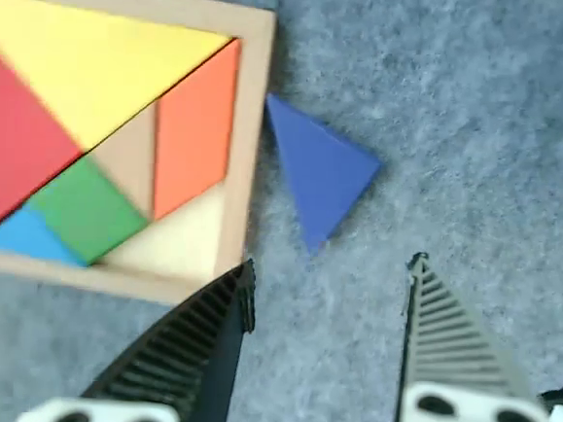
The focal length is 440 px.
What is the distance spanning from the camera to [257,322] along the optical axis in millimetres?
195

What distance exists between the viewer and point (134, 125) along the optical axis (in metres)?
0.15

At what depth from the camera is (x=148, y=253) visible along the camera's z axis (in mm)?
184

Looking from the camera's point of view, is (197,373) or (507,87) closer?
(197,373)

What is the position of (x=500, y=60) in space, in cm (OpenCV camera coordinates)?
(7.2, -4.9, 14.5)

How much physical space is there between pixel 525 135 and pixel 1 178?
19.3cm

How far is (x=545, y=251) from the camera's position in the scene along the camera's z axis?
169 mm

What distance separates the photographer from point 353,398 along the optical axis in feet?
0.67

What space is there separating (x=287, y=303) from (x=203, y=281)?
37 millimetres

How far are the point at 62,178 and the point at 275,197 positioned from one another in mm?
81

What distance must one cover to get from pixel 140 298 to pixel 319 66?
11.8cm

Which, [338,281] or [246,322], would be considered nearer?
[246,322]

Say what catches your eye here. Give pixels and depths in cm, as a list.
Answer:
- carpet [474, 94]: 15.0 cm
- tray [256, 123]: 15.3 cm

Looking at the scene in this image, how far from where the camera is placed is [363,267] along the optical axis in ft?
0.59

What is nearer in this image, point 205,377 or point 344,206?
point 205,377

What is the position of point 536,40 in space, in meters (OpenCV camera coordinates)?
(0.082, -0.055, 0.142)

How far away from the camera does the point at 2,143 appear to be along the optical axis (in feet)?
0.54

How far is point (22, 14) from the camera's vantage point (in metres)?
0.14
